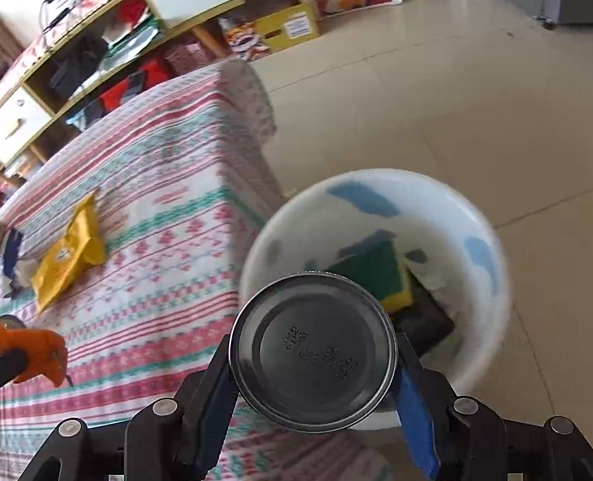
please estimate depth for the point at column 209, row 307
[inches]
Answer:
9.7 in
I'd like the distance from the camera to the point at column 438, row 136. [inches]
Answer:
25.1 in
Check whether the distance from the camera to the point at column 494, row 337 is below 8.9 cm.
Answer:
no
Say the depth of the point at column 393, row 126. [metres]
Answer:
0.687 m
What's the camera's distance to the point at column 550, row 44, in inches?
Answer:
26.7 in
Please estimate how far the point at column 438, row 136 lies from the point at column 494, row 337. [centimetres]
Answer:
56.6 cm
